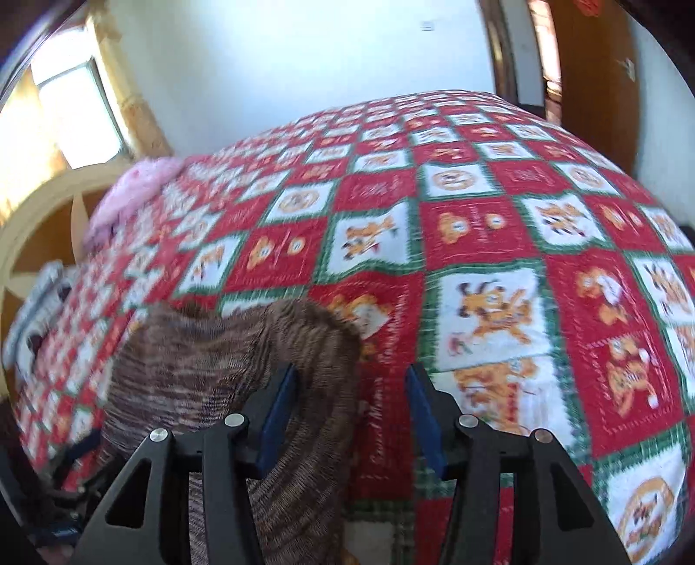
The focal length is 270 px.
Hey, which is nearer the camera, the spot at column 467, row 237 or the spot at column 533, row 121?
The spot at column 467, row 237
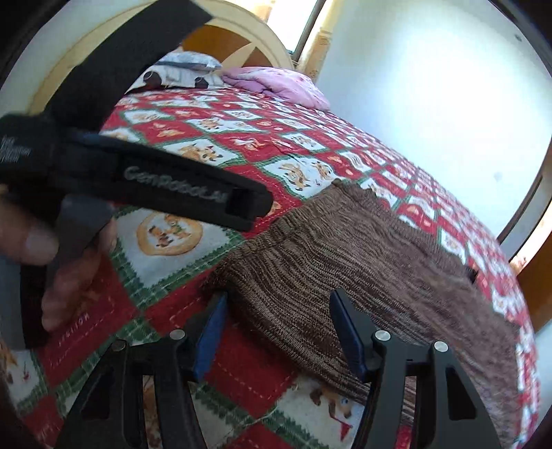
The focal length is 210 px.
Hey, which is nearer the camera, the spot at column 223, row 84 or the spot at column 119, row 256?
The spot at column 119, row 256
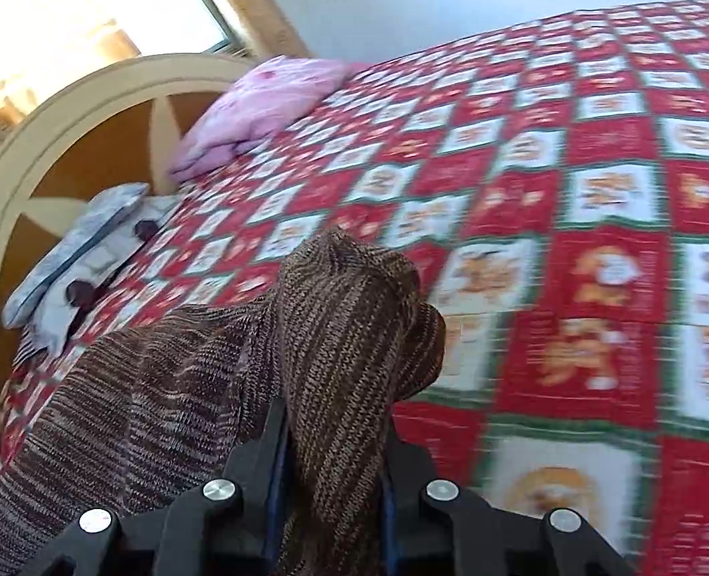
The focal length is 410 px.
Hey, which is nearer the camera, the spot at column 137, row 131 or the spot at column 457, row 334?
The spot at column 457, row 334
